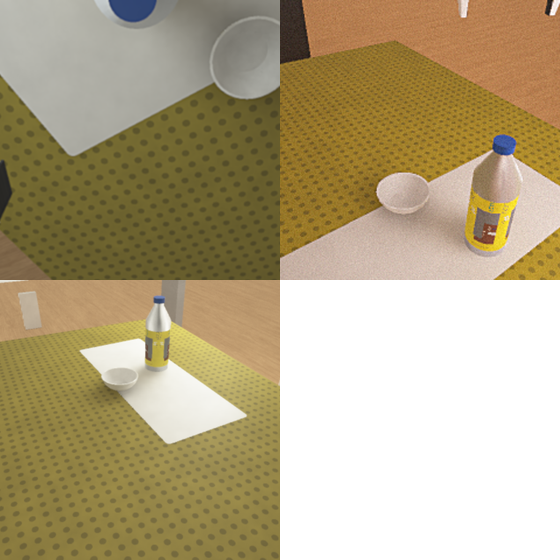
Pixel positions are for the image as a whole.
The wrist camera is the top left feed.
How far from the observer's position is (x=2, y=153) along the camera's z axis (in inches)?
20.96

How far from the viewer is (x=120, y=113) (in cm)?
49.3

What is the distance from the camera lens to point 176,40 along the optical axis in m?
0.440

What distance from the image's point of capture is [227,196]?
564 mm

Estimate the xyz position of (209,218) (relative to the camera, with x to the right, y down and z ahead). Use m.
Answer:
(0.111, 0.127, 0.588)

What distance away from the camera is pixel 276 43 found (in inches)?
16.82

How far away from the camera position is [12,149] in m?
0.528

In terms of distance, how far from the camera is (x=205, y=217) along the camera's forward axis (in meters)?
0.587

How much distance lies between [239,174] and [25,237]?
367mm

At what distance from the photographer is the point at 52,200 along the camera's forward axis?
57.6 cm

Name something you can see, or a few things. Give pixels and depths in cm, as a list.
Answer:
- bowl [253, 57]: 44.5 cm

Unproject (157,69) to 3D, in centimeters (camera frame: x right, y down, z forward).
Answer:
(2.2, -8.7, 46.0)

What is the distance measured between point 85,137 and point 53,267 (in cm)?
28.1
